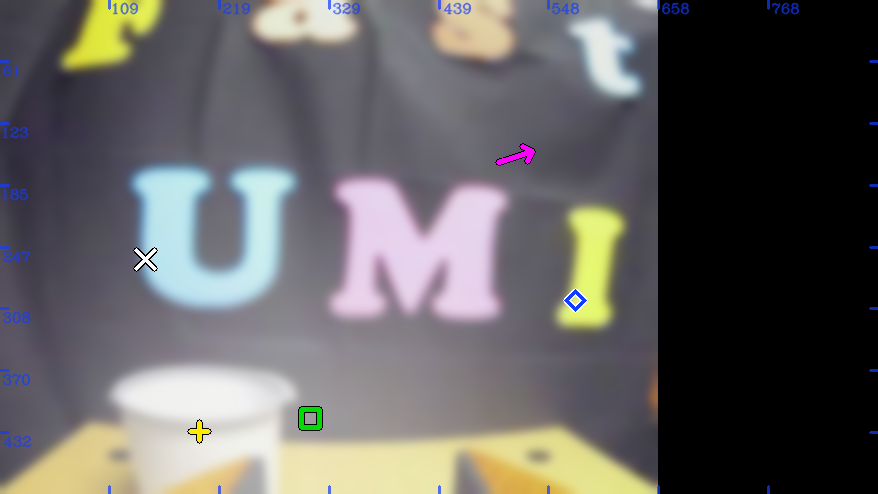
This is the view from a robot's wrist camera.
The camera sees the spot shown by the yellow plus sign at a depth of 16.6 in.
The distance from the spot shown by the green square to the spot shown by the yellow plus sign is 17.6 in.
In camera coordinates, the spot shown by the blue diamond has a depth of 33.0 in.
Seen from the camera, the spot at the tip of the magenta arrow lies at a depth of 34.2 in.
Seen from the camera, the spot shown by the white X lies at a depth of 32.8 in.
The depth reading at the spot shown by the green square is 32.4 in.
